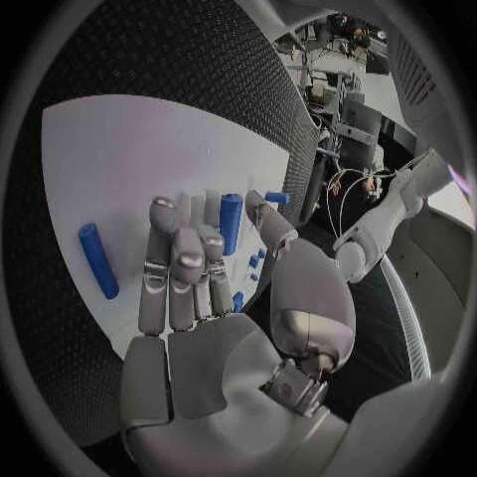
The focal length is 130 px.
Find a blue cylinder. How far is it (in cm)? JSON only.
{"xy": [231, 204], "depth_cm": 14.2}
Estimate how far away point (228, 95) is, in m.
0.118
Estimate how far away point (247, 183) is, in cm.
19.6
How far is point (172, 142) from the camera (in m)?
0.096
